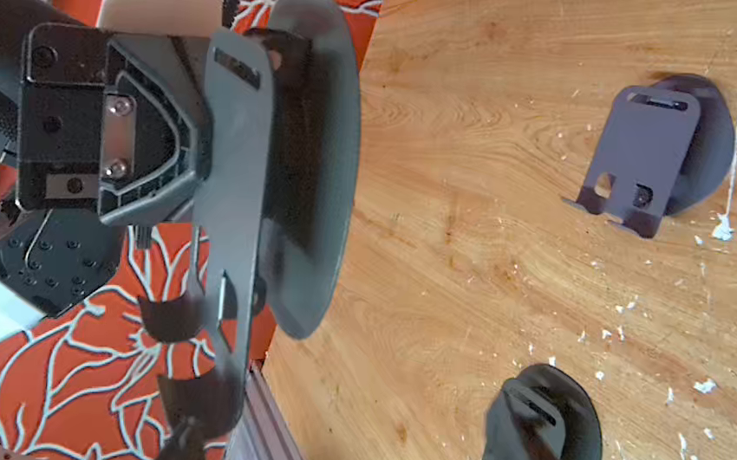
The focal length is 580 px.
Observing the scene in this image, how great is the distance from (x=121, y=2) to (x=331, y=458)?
1.680 feet

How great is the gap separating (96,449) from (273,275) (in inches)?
31.98

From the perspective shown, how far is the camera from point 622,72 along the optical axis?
40.3 cm

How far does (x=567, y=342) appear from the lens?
0.40 m

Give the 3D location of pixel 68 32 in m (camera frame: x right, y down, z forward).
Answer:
(-0.113, -0.069, 0.207)

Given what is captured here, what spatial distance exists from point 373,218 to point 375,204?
16mm

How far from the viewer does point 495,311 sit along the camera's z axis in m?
0.47

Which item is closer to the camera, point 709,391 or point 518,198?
point 709,391

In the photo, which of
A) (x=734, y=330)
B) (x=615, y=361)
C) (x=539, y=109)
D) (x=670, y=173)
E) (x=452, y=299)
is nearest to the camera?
(x=734, y=330)

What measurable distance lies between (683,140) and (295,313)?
273 mm

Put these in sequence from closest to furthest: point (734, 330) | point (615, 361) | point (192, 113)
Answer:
point (192, 113) → point (734, 330) → point (615, 361)

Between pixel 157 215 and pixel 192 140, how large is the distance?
41 mm

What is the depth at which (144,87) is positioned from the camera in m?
0.19

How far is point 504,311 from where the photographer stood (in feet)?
1.51

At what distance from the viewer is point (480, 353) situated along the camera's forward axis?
1.552 ft

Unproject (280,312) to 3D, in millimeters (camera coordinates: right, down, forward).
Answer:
(-24, 19, 163)

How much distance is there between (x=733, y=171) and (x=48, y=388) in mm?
816

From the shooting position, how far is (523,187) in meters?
0.47

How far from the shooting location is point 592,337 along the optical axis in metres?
0.39

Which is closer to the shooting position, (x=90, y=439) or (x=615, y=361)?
(x=615, y=361)

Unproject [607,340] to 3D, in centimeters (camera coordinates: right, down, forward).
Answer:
(14.4, 5.9, 37.7)

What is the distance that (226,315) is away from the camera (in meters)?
0.16

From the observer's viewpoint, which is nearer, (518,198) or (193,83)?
(193,83)
